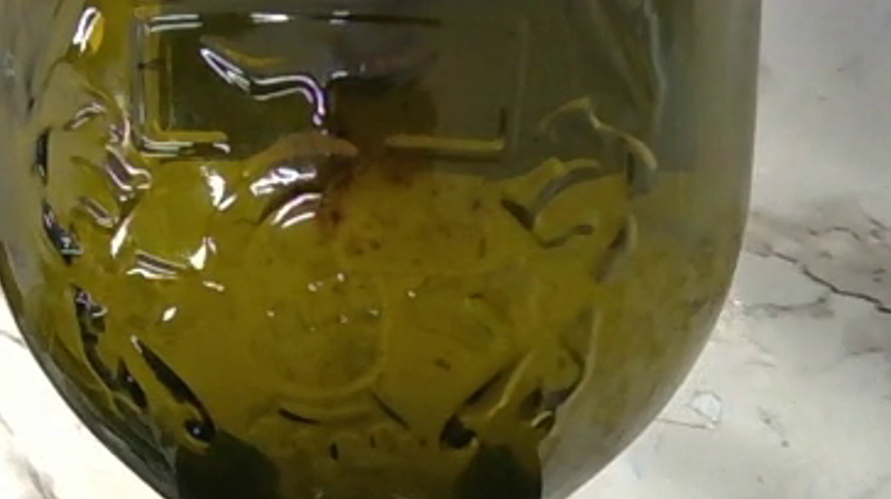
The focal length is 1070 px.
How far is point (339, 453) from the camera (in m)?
0.090
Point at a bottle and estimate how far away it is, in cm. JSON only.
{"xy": [365, 45], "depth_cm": 7.6}
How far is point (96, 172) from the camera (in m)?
0.085
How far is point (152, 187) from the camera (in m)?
0.084
